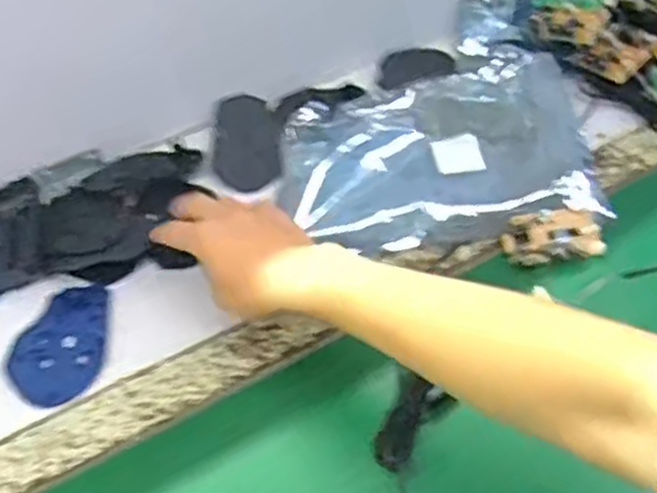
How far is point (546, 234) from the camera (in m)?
0.641
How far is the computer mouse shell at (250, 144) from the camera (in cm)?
74.6
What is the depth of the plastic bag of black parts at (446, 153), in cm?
71.0
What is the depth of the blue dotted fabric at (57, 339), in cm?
60.3
